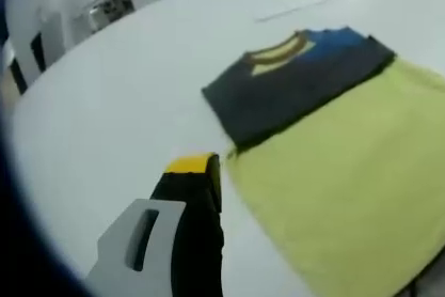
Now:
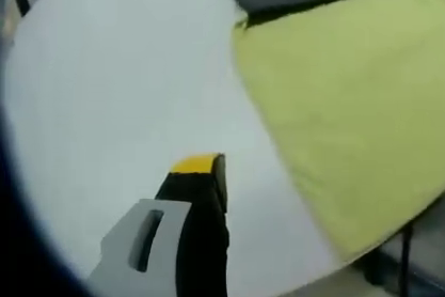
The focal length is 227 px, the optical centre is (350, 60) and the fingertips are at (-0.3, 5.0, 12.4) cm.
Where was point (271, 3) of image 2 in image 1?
[254, 130]
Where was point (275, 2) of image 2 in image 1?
[257, 128]
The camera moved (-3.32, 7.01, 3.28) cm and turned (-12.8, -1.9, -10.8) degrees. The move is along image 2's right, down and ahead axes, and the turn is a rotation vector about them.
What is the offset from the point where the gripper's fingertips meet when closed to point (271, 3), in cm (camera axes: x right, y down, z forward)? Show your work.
Match in image 1: (254, 130)
Lens distortion: too large to triangulate
Depth ≈ 25.2 cm
Right of the camera ≈ -9.4 cm
Down from the camera ≈ -6.7 cm
From the fingertips = (right, down, depth) - fingertips = (-9.4, -6.7, 25.2) - (-0.3, 5.0, 12.4) = (-9.1, -11.7, 12.8) cm
Between the fingers? no
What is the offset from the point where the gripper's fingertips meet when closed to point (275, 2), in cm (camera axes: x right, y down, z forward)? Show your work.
Match in image 1: (257, 128)
Lens distortion: too large to triangulate
Depth ≈ 25.5 cm
Right of the camera ≈ -9.0 cm
Down from the camera ≈ -6.9 cm
From the fingertips = (right, down, depth) - fingertips = (-9.0, -6.9, 25.5) - (-0.3, 5.0, 12.4) = (-8.7, -11.9, 13.1) cm
Between the fingers? no
